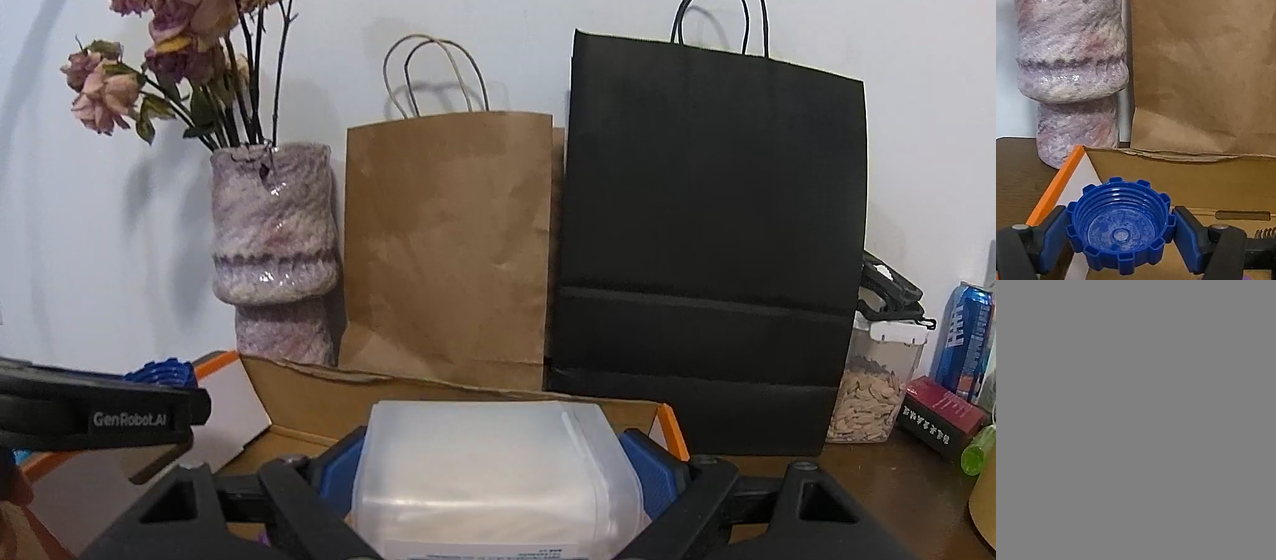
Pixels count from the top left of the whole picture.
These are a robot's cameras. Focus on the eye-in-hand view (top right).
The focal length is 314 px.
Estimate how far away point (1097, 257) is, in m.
0.126
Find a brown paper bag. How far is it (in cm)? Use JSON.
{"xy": [1212, 53], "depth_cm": 34.4}
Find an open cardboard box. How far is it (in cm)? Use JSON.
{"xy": [1229, 187], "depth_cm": 28.6}
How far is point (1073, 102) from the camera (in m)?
0.348
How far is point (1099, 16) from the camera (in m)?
0.306
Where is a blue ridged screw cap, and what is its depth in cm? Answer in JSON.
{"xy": [1119, 225], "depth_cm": 14.5}
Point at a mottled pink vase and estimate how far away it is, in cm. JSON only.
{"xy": [1071, 57], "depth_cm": 30.8}
